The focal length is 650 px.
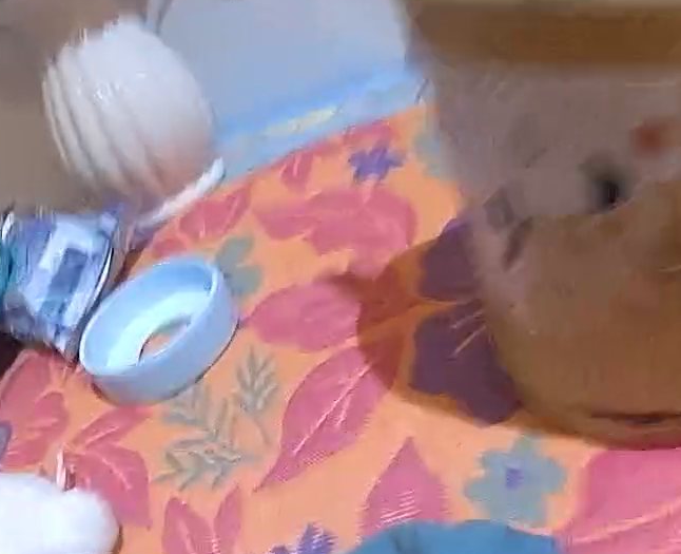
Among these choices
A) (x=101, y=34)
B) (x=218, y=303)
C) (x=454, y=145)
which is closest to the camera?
(x=454, y=145)

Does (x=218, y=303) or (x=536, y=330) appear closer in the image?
(x=536, y=330)

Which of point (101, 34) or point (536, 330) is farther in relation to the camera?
point (101, 34)

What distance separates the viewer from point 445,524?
0.154 metres

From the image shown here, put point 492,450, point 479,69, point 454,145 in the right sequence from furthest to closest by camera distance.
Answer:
point 492,450 → point 454,145 → point 479,69

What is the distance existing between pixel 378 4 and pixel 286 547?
36.6cm

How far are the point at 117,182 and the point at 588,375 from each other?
278 millimetres

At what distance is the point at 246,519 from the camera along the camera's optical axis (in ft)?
0.599

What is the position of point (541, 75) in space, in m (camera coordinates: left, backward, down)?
(-0.034, -0.108, -0.037)

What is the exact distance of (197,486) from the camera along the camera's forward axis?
20.0 cm

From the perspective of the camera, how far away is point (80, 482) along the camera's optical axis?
0.222m

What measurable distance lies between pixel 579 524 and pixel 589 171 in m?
0.086

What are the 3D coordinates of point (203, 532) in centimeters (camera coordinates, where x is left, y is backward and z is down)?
(4.3, -18.4, 7.6)

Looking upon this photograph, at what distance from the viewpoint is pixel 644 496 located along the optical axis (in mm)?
142

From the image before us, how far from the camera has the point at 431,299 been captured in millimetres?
229

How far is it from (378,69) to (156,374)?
29.6 centimetres

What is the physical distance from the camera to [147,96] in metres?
0.331

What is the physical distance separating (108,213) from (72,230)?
2.0cm

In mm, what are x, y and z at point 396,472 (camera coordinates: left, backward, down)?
(-16, -176, 54)

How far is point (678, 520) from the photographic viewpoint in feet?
0.438

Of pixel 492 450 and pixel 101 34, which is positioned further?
pixel 101 34

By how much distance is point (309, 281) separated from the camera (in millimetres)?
265

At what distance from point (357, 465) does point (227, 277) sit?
13.3cm
